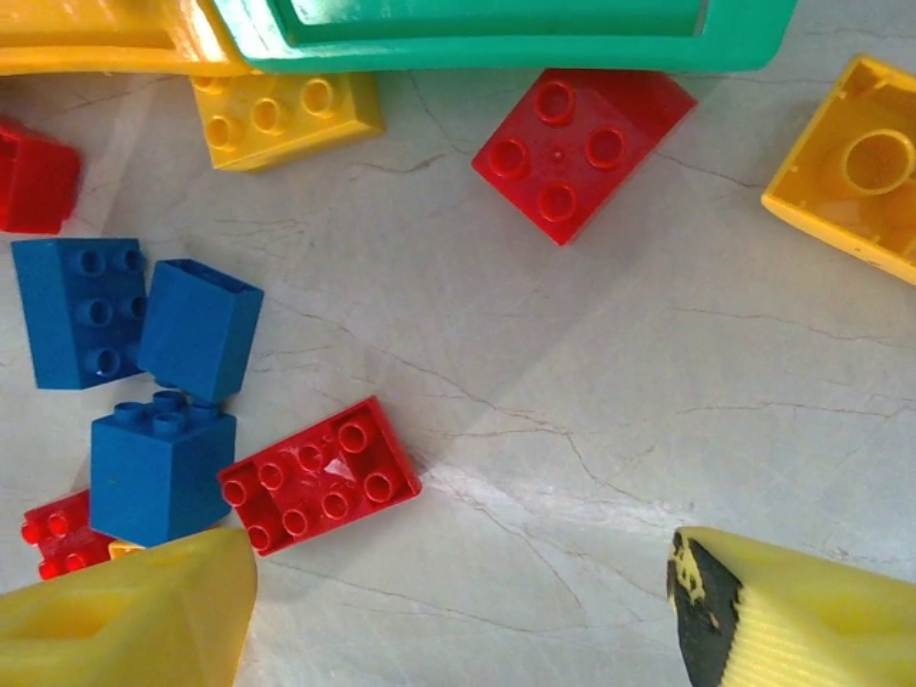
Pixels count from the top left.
**Which way in the image would the red four-stud brick @ [578, 133] need to slide to cover the red eight-stud brick @ [321, 475], right or left?**
left

**If the red four-stud brick @ [578, 133] drifted to the left in the image, would it gain clearance from the yellow brick @ [286, 115]?**
no

**A horizontal line sweeps down the photo from the top edge. Which of the yellow brick @ [286, 115] or the red eight-stud brick @ [321, 475] does it touch first?**
the yellow brick

**Shifting the gripper to the camera's right: is that moving closer to the red eight-stud brick @ [321, 475]?**
no

